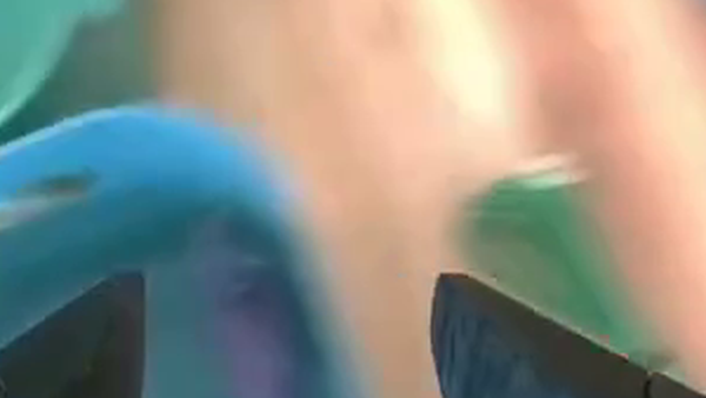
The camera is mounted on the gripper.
1. Find the distance between the spot at (x=128, y=135) and the camera. In cm, please. Reply in plain English.
Around 22.9 centimetres.
2. Find the distance between the spot at (x=537, y=15) and the camera. In cm, please. Reply in plain English.
Around 32.3 centimetres.
3. Find the distance between the spot at (x=676, y=328) and the camera. In cm, please. Reply in plain English.
Around 29.1 centimetres.
4. Find the distance between the spot at (x=653, y=210) and the camera. In cm, please. Reply in plain English.
Around 30.1 centimetres.
